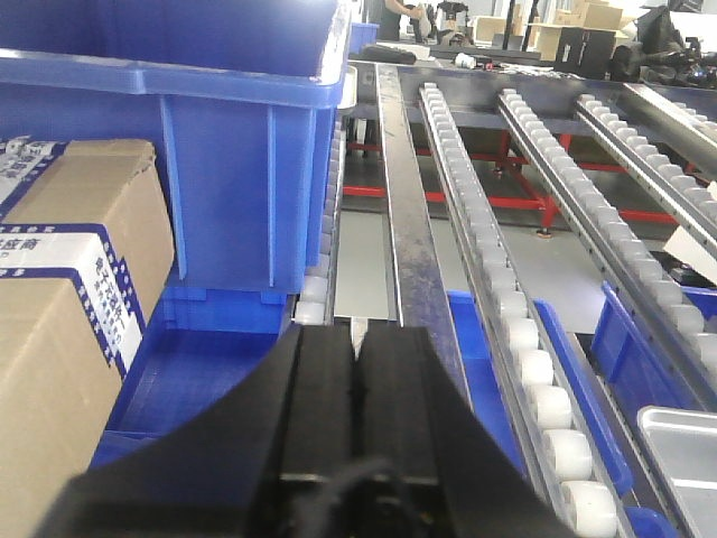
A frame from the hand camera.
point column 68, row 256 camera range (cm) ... 26.0
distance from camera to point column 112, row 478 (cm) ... 6.2
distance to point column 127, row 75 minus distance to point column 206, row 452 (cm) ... 22.0
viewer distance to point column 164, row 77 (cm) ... 29.8
